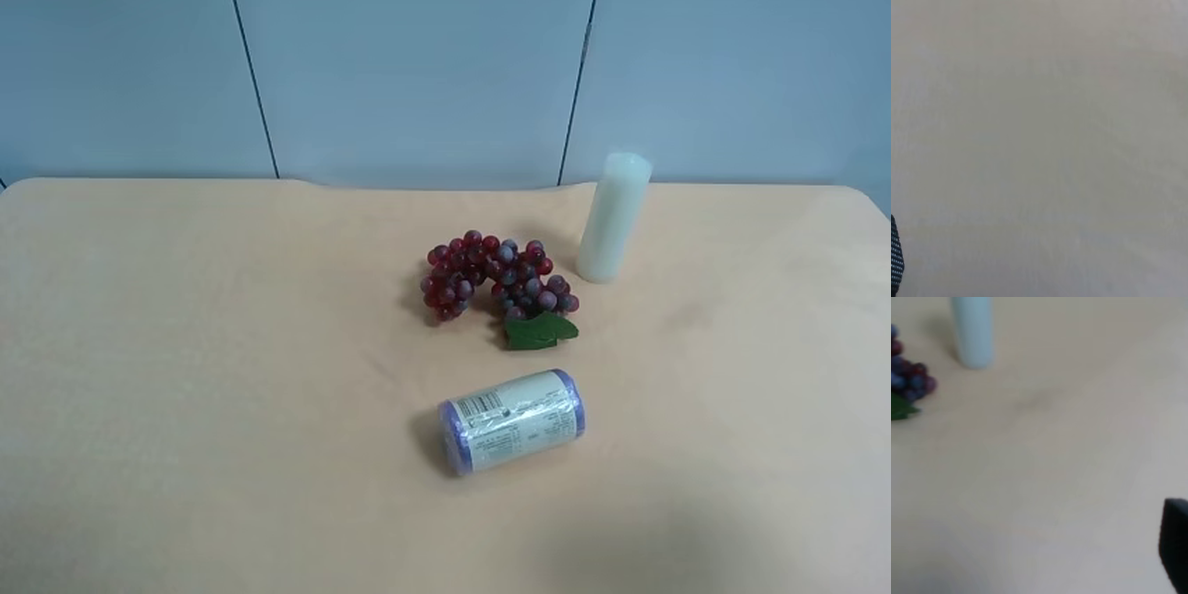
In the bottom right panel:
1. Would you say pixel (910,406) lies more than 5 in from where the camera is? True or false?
True
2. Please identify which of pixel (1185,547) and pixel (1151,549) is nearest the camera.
Pixel (1185,547)
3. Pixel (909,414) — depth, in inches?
About 13.5 in
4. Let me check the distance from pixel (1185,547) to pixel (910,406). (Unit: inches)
About 11.6 in
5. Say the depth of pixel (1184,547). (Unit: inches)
About 3.9 in
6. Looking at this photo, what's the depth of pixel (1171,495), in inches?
About 12.1 in
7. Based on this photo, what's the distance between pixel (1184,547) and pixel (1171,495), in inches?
About 8.6 in
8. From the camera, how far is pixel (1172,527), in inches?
About 4.2 in
